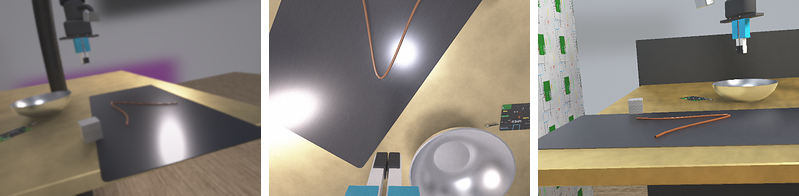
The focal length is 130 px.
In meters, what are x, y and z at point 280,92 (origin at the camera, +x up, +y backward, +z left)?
(0.010, -0.247, 0.225)

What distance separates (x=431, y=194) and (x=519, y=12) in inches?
14.02

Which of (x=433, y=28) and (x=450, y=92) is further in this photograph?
(x=450, y=92)

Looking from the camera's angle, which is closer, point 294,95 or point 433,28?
point 433,28

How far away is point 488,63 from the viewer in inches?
8.94

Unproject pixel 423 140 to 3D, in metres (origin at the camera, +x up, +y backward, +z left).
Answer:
(-0.085, -0.266, -0.049)

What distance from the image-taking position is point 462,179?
10.90 inches

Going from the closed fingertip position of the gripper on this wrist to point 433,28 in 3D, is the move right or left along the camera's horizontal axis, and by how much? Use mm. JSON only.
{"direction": "right", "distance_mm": 66}

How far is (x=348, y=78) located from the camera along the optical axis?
0.779ft

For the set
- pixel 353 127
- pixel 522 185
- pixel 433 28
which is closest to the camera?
pixel 433 28

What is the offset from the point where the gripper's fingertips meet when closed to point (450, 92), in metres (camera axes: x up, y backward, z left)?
(0.065, -0.120, -0.105)

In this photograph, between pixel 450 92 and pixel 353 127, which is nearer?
pixel 450 92

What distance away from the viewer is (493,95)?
241mm

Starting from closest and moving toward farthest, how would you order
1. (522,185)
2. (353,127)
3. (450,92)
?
1. (450,92)
2. (353,127)
3. (522,185)

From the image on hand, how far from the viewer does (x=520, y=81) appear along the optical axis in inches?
9.19

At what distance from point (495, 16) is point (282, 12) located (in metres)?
0.345

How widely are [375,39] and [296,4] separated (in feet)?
0.447

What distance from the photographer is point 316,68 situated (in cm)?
23.5

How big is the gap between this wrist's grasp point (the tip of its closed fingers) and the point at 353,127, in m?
0.162

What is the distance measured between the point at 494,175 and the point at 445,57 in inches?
9.51

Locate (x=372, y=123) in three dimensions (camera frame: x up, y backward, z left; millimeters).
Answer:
(-50, -258, 54)

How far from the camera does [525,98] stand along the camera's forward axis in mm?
241

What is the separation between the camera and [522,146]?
10.42 inches

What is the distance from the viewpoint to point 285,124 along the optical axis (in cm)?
26.3

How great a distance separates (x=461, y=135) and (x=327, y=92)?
269mm

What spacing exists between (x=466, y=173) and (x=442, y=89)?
0.188 metres

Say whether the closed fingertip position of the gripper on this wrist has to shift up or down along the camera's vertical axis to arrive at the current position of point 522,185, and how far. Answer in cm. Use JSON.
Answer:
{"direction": "down", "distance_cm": 13.9}
